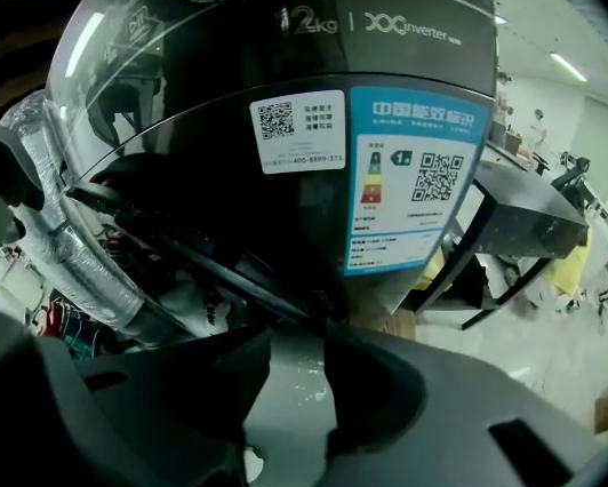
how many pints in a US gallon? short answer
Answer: 8 pints
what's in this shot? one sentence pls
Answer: A wrist or gripper camera looks up close at a dark, glossy appliance with stickers on its front, in a bright room with a table and assorted equipment around it.
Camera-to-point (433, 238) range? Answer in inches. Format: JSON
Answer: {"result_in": 3.8}
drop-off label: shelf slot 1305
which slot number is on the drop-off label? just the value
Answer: 1305
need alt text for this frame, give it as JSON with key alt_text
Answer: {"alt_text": "Wide-angle gripper view of a dark glossy appliance with stickers, dark gripper fingers in the foreground"}
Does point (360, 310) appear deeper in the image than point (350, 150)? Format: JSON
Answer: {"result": true}
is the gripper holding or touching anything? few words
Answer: Nothing clearly held; contact unclear
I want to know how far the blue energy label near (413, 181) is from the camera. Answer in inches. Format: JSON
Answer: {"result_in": 2.9}
